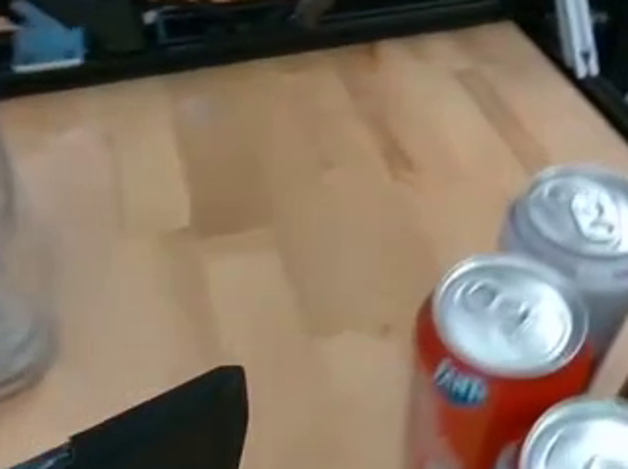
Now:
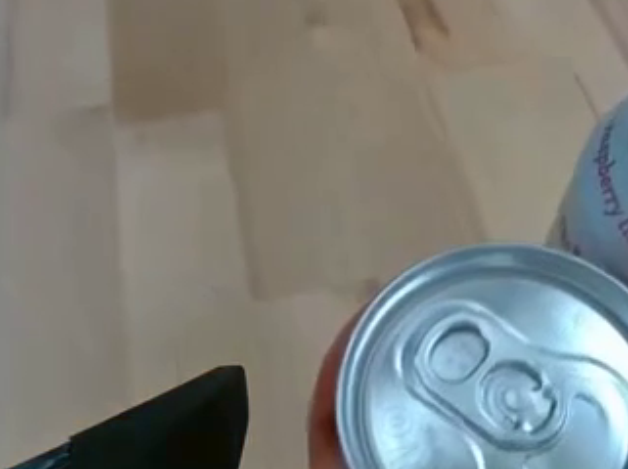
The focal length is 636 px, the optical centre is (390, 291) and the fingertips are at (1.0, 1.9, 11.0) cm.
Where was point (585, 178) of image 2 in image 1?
[506, 228]
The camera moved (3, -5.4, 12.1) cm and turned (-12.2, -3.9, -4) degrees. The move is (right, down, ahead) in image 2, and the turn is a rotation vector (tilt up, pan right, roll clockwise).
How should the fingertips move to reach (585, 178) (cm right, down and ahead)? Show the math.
Same point in image 1: (506, 228)
Lens distortion: small
With the camera's turn undone = (506, 228) rotated by (12.2, 3.9, 4) degrees = (567, 95)
Parallax in y = 95 − 178 = -83 px
Pixels from centre = 95 − 291 = -196 px
Depth = (focal length × move down − pixels from centre × move ahead) ÷ parallax = (636 × (-5.4) − (-196) × 12.1) ÷ (-83) = (-3434.4 − (-2371.6)) ÷ (-83) = -1062.8 ÷ (-83) = 12.8 cm
Right of the camera = (x − centre x) × depth ÷ focal length = (585 − 390) × 12.8 ÷ 636 = 3.9 cm
Down from the camera = (y − centre y) × depth ÷ focal length = (178 − 291) × 12.8 ÷ 636 = -2.3 cm
Offset = (right, down, depth) − fingertips = (3.9, -2.3, 12.8) − (1.0, 1.9, 11.0) = (2.9, -4.2, 1.8) cm
Between the fingers? no
